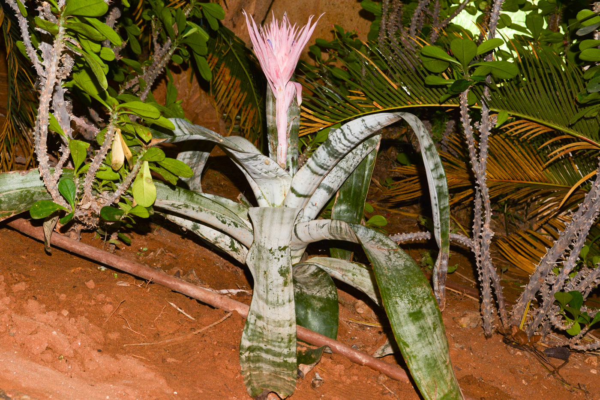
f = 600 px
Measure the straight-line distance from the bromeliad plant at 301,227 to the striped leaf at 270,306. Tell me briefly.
The distance is about 178 mm.
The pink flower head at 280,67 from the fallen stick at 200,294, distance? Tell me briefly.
Close to 471 mm.
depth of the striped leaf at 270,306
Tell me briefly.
1098 mm from the camera.
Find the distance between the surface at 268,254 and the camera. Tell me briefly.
Estimated at 1117 mm.
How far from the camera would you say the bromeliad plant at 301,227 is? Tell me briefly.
I'd say 1190 mm.
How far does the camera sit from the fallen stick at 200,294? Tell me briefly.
I'd estimate 1184 mm.
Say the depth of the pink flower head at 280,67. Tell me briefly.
Roughly 1146 mm.
